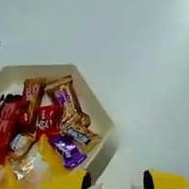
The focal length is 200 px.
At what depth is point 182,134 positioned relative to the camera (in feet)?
0.749

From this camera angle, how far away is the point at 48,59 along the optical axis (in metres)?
0.338

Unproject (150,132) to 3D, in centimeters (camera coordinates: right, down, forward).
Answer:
(6.8, 4.7, 23.5)

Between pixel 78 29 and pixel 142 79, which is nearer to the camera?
pixel 142 79

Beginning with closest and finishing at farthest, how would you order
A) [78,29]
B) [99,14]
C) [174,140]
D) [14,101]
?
[174,140], [14,101], [78,29], [99,14]

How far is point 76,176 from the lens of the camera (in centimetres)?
10.6

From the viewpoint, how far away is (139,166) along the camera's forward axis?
209 mm

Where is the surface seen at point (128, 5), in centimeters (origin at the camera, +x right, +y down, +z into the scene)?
(8.2, -22.5, 45.9)

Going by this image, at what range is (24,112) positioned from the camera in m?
0.240

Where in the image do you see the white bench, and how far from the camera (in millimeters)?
(166,38), 355 millimeters

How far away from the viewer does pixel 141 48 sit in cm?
33.9

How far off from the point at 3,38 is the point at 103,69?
25.2 cm

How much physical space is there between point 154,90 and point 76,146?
138 mm

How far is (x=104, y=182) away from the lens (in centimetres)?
20.0

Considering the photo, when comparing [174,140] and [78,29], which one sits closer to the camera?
[174,140]

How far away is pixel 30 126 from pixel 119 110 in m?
0.116

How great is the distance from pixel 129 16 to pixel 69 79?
239mm

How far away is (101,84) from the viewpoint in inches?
11.47
